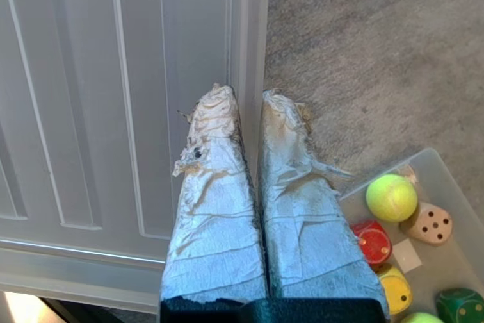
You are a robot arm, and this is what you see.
<question>Horizontal direction for moving the tennis ball to the green die? (left/right)
Return JSON.</question>
<answer>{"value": "right"}</answer>
<question>So the gripper opens to 2 in. Is the tennis ball narrow enough for it? Return JSON.</question>
<answer>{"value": false}</answer>
<question>Toward the tennis ball near (391, 191), how far does the small translucent plastic tub near (462, 264) need to go in each camera direction: left/right, up/down, forward/back? Measure in inches. Positive means right and down and forward. Return JSON.</question>
<answer>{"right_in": -4.9, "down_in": -4.4, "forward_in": -1.9}</answer>
